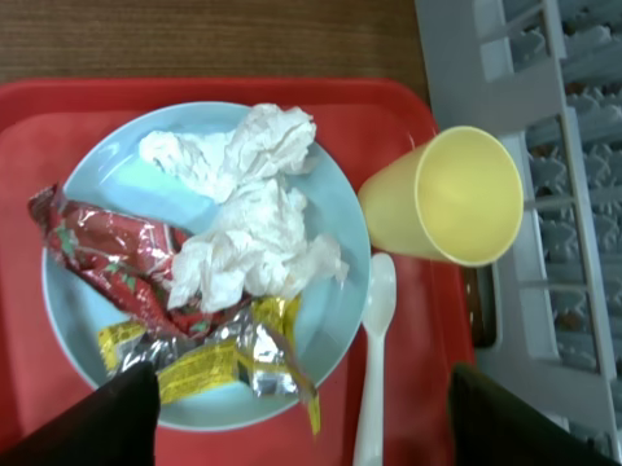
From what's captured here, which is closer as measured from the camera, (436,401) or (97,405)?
(97,405)

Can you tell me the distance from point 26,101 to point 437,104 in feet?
0.877

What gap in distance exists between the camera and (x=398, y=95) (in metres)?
0.299

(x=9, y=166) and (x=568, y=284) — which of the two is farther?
(x=568, y=284)

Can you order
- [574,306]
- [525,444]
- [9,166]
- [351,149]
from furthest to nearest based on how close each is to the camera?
[351,149]
[574,306]
[9,166]
[525,444]

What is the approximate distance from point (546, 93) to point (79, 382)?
0.309 meters

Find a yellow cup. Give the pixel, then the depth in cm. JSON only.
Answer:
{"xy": [449, 193], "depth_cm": 27.1}

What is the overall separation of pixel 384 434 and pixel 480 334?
0.102 metres

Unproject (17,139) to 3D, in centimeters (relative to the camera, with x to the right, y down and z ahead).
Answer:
(-15.6, -5.0, 22.0)

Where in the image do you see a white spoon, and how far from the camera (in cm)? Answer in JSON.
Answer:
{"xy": [376, 350], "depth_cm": 28.0}

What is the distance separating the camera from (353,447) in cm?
28.1

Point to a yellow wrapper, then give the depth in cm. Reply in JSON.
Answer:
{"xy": [215, 361], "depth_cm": 22.6}

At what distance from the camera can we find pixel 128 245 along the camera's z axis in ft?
0.704

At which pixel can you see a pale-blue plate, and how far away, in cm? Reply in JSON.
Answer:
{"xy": [118, 168], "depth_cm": 22.5}

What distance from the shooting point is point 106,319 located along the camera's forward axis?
0.729 feet

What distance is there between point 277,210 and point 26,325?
14.6 cm

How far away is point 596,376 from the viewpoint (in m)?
0.241

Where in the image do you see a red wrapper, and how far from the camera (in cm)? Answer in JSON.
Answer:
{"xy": [112, 253], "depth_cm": 20.8}

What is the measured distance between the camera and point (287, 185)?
0.265 metres

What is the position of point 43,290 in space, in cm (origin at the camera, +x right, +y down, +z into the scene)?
(-12.9, 2.8, 20.0)

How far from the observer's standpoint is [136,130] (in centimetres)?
22.5

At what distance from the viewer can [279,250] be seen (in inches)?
9.39
